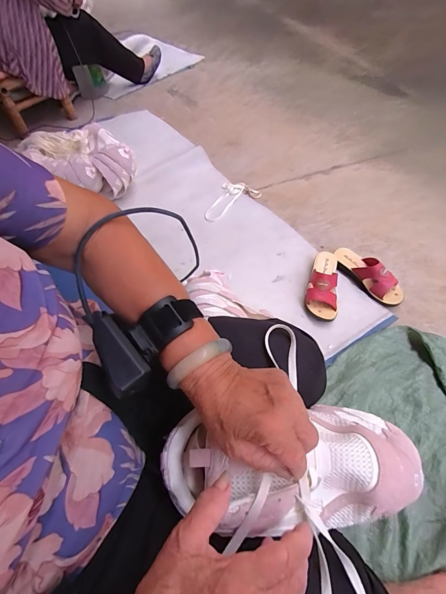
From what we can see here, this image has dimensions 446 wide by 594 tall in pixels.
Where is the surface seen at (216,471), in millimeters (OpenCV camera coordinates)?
(-6, 159, 292)

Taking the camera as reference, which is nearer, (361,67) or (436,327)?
(436,327)

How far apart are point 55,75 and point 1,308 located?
5.383ft

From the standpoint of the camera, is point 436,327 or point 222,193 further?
point 222,193

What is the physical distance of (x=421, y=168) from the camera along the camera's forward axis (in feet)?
4.289

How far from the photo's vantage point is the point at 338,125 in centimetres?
148.6

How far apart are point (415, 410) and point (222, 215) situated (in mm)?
835

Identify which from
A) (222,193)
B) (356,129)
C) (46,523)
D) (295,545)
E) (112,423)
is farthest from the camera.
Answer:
(356,129)

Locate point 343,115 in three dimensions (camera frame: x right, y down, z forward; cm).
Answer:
(58.7, -88.3, 154.1)

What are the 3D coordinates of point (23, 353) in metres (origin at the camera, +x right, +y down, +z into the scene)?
(-0.131, 0.037, 0.209)

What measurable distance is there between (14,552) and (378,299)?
0.911 meters

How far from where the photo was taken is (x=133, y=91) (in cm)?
176.3

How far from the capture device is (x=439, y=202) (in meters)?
1.159

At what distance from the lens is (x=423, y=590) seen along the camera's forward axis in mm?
513

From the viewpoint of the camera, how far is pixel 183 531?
0.228 metres

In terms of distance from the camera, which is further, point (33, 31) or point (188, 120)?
point (188, 120)

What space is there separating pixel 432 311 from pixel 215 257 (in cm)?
65.0

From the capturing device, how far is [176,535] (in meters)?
0.229

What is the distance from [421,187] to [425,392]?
2.758ft

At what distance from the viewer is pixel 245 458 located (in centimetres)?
25.8

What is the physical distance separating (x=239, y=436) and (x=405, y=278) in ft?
2.954

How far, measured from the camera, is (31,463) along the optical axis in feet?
0.700

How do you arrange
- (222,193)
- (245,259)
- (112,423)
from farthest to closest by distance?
(222,193) > (245,259) > (112,423)
